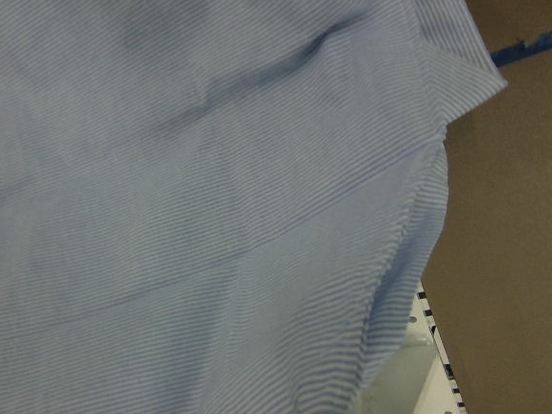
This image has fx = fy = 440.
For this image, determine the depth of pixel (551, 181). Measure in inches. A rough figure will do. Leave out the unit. 12
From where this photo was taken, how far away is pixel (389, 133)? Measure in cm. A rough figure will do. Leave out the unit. 23
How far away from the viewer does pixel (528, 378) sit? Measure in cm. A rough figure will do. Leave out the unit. 39
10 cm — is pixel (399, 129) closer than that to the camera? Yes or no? no
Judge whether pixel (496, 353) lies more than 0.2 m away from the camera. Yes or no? yes
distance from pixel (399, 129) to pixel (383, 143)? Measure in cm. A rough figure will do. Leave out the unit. 1
